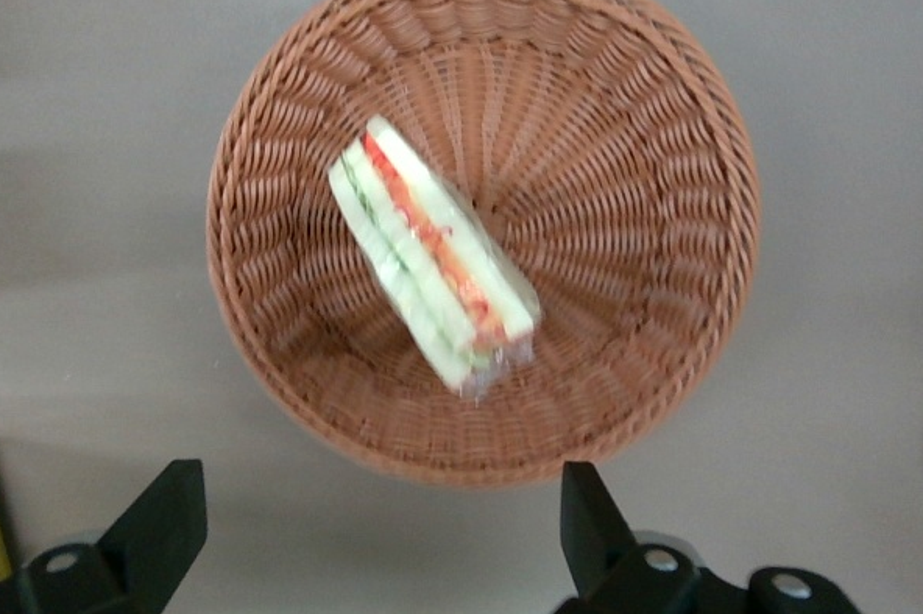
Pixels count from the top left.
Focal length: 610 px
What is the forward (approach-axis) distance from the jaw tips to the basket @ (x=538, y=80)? 19.8 cm
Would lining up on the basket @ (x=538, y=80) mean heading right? yes
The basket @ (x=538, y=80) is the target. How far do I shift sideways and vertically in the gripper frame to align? right: 7.2 cm, up: 13.1 cm
